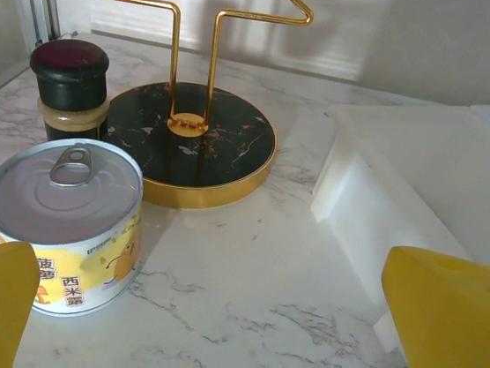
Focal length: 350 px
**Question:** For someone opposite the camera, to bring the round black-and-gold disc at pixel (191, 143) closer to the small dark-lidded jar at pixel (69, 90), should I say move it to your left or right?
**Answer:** right

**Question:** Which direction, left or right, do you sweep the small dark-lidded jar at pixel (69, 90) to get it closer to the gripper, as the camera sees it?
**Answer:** right

